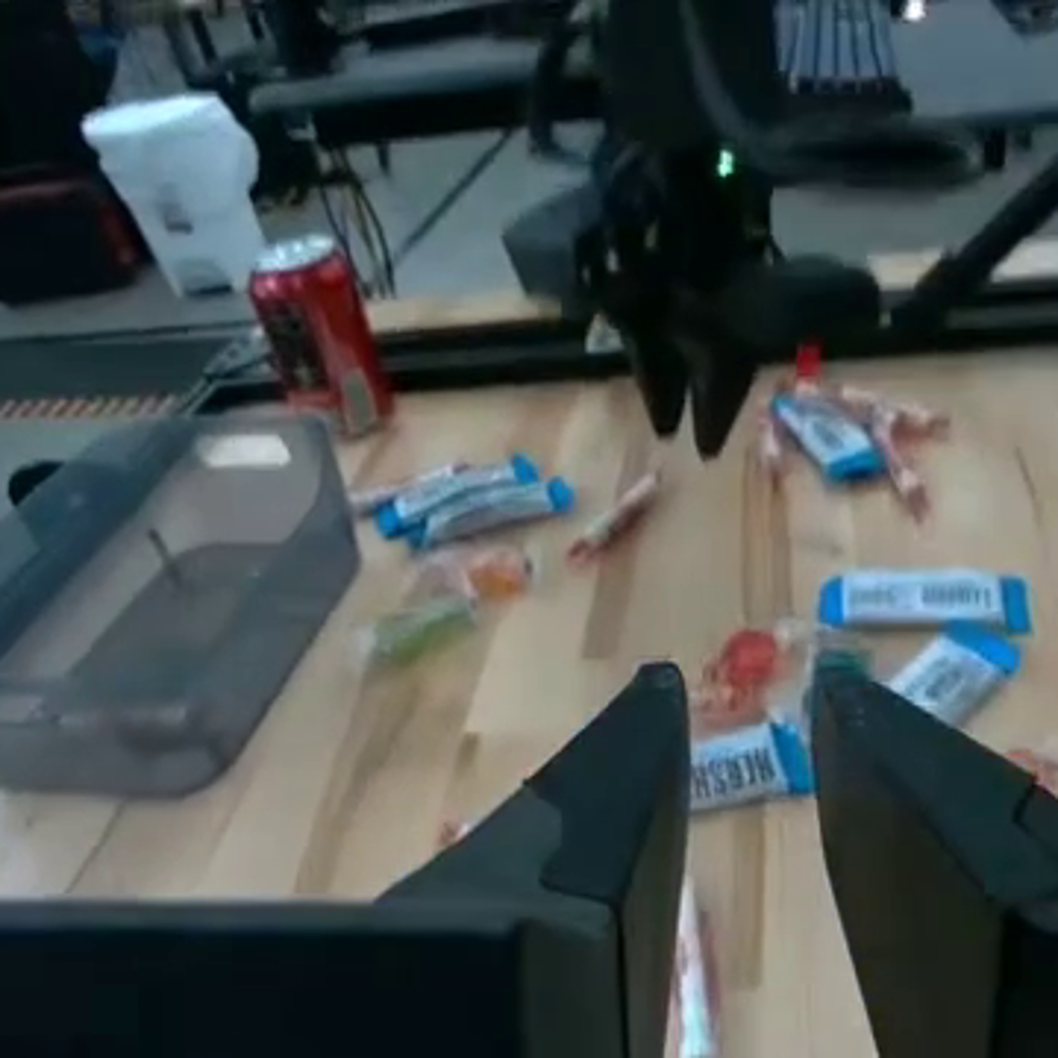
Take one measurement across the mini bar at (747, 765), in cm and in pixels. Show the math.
Actual size ≈ 2.9 cm
Opposite edges: (741, 728), (754, 800)
Size in the image = √((754 - 741)² + (800 - 728)²) = 73 px
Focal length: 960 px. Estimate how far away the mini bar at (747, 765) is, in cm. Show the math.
Depth = focal length · actual size / size in the image = 960 · 2.9 / 73 = 38.1 cm
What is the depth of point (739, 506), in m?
0.522
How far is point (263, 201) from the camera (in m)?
3.643
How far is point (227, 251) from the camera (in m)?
3.496
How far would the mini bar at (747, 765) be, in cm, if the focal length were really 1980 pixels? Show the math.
Depth = focal length · actual size / size in the image = 1980 · 2.9 / 73 = 78.7 cm
